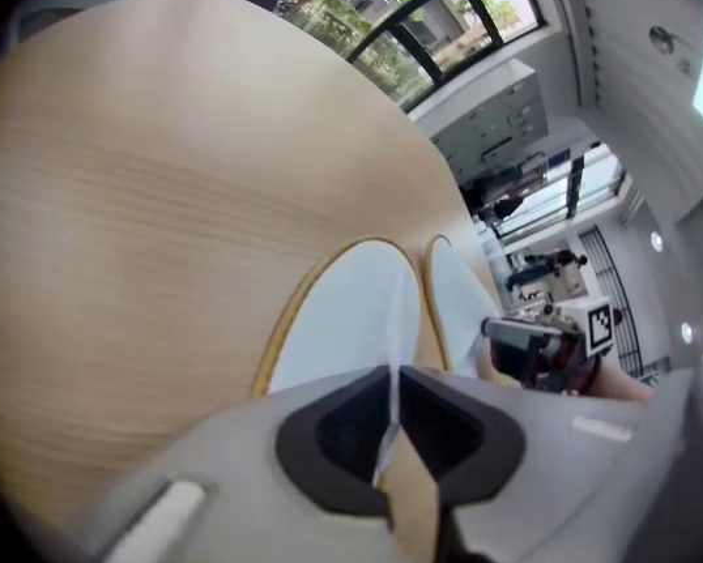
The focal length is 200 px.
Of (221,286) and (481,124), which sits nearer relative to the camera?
(221,286)

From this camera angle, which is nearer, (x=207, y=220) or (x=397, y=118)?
(x=207, y=220)

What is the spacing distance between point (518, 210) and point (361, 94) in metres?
5.068

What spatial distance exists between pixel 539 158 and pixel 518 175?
403mm

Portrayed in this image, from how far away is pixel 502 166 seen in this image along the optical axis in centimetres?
195.7

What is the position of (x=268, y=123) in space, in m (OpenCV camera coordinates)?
(-0.078, -0.135, 0.139)

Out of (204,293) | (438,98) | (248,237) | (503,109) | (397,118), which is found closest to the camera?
(204,293)

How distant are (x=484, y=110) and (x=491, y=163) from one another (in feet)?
2.442

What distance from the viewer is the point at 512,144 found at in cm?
141.1

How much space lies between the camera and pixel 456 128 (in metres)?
1.402

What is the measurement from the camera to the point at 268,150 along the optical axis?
132 mm

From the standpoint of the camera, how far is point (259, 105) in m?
0.137

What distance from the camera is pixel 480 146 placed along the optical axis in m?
1.538

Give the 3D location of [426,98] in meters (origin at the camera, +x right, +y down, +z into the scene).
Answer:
(0.781, -2.112, 1.606)

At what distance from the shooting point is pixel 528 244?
410.6cm

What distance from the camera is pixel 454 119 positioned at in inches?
52.64

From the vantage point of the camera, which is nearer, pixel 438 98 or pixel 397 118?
pixel 397 118

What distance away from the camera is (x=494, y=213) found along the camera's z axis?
2810 millimetres

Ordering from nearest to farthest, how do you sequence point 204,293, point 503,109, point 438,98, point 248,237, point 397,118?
1. point 204,293
2. point 248,237
3. point 397,118
4. point 503,109
5. point 438,98

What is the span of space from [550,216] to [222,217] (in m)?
6.137

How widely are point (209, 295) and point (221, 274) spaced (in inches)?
0.49

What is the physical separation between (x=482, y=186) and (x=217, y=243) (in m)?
3.256

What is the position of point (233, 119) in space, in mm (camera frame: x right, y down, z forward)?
(-98, -123, 117)
